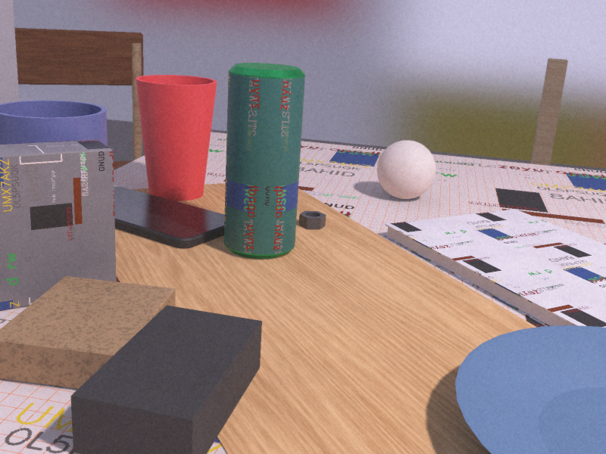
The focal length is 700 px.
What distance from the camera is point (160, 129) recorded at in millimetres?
606

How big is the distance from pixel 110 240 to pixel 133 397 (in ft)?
0.550

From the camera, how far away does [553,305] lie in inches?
17.12

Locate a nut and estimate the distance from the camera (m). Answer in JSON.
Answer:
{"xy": [312, 220], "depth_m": 0.575}

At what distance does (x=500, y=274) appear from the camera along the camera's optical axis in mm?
480

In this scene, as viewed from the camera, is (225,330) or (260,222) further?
(260,222)

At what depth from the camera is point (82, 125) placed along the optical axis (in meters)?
0.438

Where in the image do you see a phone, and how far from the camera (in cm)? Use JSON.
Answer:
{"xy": [165, 219], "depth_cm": 55.3}

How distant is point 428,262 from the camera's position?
0.523m

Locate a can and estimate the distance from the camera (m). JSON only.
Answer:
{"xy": [263, 158], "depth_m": 0.480}

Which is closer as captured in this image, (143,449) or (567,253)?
(143,449)

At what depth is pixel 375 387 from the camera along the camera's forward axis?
0.349 meters

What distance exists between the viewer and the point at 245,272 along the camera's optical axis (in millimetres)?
482

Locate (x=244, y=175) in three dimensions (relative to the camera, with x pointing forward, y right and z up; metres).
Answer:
(0.486, -0.041, 0.036)

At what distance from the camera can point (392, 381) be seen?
355 millimetres

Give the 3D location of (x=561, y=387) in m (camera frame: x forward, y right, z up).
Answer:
(0.349, 0.128, -0.080)

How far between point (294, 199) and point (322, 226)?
0.083 metres

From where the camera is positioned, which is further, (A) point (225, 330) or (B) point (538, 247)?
(B) point (538, 247)

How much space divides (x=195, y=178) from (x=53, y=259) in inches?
9.19

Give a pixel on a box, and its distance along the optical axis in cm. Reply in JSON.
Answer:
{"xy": [76, 329], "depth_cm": 34.3}

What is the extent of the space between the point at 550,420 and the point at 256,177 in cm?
24.9
